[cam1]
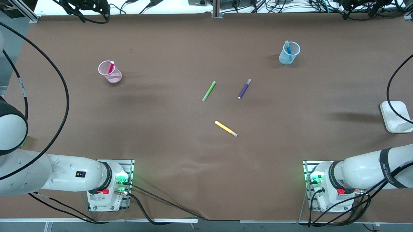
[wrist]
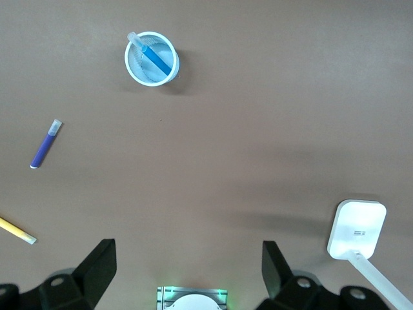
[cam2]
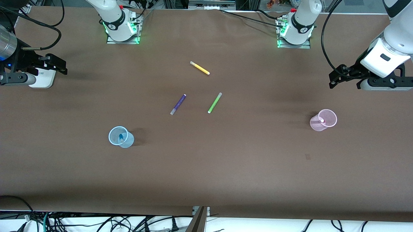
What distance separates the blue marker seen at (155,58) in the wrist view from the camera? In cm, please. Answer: approx. 45.4 centimetres
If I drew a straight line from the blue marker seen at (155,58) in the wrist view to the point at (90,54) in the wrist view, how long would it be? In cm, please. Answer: approx. 16.9 centimetres
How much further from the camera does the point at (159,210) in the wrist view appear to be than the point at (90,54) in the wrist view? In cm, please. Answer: approx. 9.9 centimetres
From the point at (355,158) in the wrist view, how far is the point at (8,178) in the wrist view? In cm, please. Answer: approx. 82.8 centimetres
